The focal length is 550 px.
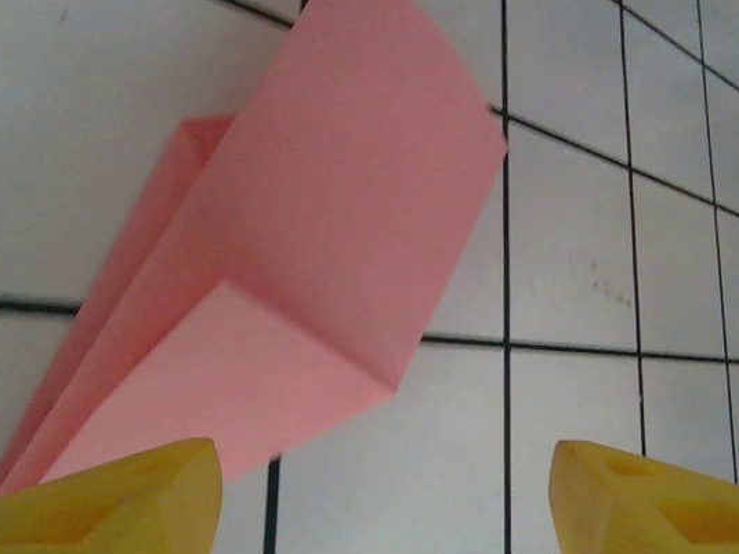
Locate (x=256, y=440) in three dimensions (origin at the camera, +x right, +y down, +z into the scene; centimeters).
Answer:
(-3.2, 4.7, 15.8)

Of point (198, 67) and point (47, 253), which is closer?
point (47, 253)

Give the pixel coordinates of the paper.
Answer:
(311, 279)

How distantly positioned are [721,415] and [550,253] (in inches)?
6.91

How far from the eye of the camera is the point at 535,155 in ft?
0.811

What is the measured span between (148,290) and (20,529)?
3.23 inches

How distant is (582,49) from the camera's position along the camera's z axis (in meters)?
0.280

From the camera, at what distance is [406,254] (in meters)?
0.185

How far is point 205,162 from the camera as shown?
15.8 centimetres

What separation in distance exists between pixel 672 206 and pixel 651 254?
0.042 meters

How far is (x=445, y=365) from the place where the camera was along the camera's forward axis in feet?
0.665

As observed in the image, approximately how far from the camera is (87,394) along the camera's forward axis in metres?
0.134

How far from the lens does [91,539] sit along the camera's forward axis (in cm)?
6.2

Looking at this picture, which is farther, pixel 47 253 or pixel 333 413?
pixel 333 413

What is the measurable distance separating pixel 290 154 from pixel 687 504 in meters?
0.128

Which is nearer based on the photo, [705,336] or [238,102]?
[238,102]

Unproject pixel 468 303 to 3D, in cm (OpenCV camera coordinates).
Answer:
(3.9, 1.0, 21.3)

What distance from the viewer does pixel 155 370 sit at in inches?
5.61
